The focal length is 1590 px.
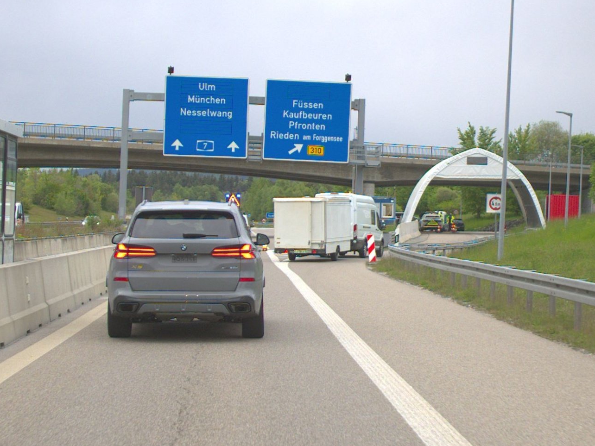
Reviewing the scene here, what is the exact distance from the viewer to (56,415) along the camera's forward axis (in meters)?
12.2

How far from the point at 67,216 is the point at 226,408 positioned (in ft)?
166

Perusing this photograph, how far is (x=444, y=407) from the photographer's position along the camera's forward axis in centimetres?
1297

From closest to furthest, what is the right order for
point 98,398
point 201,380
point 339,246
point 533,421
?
point 533,421 → point 98,398 → point 201,380 → point 339,246

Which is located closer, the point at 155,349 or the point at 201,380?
the point at 201,380

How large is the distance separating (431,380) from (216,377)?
81.3 inches

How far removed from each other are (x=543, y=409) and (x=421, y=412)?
108cm

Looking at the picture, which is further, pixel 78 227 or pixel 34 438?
pixel 78 227

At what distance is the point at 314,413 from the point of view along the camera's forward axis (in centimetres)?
1248

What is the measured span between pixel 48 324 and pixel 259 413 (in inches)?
370

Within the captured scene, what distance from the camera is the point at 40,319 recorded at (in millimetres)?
20894

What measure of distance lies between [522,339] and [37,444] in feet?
35.8

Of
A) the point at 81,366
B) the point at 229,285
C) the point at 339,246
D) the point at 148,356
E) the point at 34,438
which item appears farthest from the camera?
the point at 339,246

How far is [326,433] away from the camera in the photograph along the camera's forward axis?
11.3m

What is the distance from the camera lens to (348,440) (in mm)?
10995

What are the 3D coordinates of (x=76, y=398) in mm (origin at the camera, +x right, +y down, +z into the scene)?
(-1868, 1476, 13377)

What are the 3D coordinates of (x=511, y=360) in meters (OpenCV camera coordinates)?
(2.36, 1.51, 17.48)

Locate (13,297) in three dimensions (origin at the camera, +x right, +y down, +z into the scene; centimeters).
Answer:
(-341, 89, 1897)

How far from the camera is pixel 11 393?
1366 centimetres

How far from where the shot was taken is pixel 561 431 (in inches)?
456

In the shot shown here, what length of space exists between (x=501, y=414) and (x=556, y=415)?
0.44m

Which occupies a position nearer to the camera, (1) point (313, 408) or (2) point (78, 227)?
(1) point (313, 408)

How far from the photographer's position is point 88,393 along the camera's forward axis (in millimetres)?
13787
